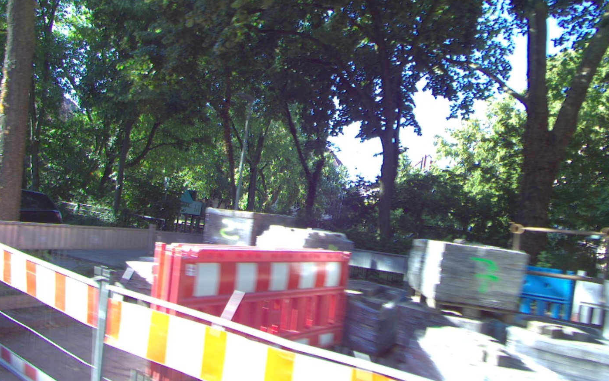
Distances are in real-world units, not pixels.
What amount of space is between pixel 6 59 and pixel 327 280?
15.2 ft

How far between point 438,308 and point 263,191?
58332 mm

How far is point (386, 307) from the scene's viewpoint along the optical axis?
16.2 ft

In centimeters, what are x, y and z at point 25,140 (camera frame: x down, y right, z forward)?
(-60, -352, 551)

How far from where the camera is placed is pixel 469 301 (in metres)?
4.15

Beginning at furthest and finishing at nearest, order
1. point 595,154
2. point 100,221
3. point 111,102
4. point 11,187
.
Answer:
point 100,221 → point 111,102 → point 595,154 → point 11,187

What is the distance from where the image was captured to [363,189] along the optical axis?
15875 mm

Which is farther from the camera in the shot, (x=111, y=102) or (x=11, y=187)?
(x=111, y=102)

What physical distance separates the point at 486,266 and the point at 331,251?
6.89 ft

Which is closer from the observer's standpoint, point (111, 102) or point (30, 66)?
point (30, 66)

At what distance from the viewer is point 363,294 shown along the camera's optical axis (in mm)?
5270

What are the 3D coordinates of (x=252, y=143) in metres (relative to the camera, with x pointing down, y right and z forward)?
(-3.48, -4.01, 33.93)

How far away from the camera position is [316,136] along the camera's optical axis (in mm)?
16376

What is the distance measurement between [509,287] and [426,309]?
2.71ft

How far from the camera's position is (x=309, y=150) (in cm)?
1577

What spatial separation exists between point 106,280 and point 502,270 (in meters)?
5.07

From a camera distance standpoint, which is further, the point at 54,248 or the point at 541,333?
the point at 54,248

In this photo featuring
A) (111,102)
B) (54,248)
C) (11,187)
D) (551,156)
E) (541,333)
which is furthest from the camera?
(111,102)

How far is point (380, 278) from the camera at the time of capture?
10.4 m

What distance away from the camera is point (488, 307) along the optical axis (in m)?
4.14

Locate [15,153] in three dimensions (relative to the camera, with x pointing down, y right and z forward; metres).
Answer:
(-0.43, -3.55, 5.36)

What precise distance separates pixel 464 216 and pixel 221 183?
5079 centimetres

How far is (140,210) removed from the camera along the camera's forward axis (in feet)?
58.8
